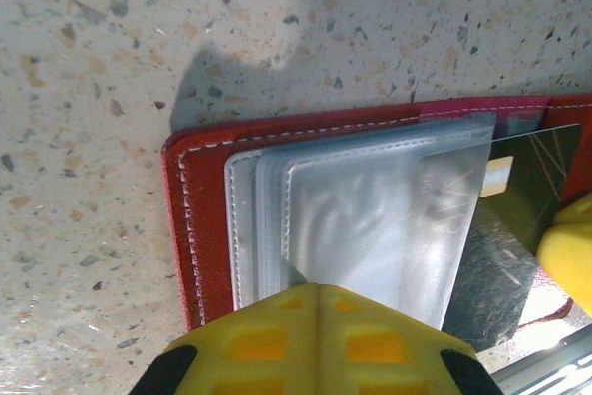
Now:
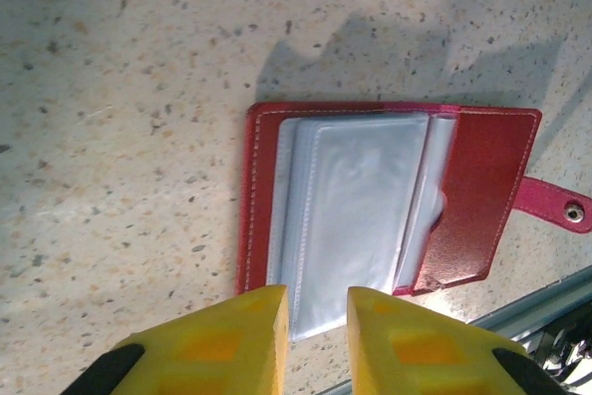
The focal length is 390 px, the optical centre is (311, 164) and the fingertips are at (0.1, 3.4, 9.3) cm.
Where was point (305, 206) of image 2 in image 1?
[283, 282]
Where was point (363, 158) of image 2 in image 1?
[377, 201]
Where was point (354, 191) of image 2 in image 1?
[367, 250]
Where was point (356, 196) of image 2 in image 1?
[372, 256]
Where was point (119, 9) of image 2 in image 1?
out of view
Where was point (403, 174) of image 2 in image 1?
[450, 215]
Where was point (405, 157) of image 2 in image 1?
[451, 190]
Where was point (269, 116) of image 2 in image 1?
[202, 153]
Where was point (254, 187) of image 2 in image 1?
[196, 261]
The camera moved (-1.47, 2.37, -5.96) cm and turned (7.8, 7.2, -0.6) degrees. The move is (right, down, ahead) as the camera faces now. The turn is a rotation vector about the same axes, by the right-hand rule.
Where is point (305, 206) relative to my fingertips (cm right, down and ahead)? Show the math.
Match in image 1: (283, 282)
Lens distortion: small
With the camera's turn undone = (283, 282) rotated by (-7.8, -7.2, 0.6) degrees = (228, 345)
Parallax in y = 345 − 206 = 139 px
Pixels from centre = 345 − 164 = 181 px
Depth = (focal length × move down − pixels from centre × move ahead) / parallax = (390 × 2.37 − 181 × (-5.96)) / 139 = (924.3 − (-1078.76)) / 139 = 2003.06 / 139 = 14.4 cm
Right of the camera = (x − centre x) × depth / focal length = (305 − 311) × 14.4 / 390 = -0.2 cm
Down from the camera = (y − centre y) × depth / focal length = (206 − 164) × 14.4 / 390 = 1.6 cm
Offset = (right, down, depth) − fingertips = (-0.2, 1.6, 14.4) − (0.1, 3.4, 9.3) = (-0.3, -1.8, 5.1) cm
Is that point where the fingertips would close? no
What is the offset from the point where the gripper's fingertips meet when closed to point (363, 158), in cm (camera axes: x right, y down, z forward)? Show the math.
Match in image 1: (377, 201)
Lens distortion: small
With the camera's turn undone = (377, 201) rotated by (-7.8, -7.2, 0.6) degrees = (328, 255)
Parallax in y = 255 − 158 = 97 px
Pixels from centre = 255 − 164 = 91 px
Depth = (focal length × move down − pixels from centre × move ahead) / parallax = (390 × 2.37 − 91 × (-5.96)) / 97 = (924.3 − (-542.36)) / 97 = 1466.66 / 97 = 15.1 cm
Right of the camera = (x − centre x) × depth / focal length = (363 − 311) × 15.1 / 390 = 2.0 cm
Down from the camera = (y − centre y) × depth / focal length = (158 − 164) × 15.1 / 390 = -0.2 cm
Offset = (right, down, depth) − fingertips = (2.0, -0.2, 15.1) − (0.1, 3.4, 9.3) = (1.9, -3.6, 5.8) cm
Is that point where the fingertips would close? no
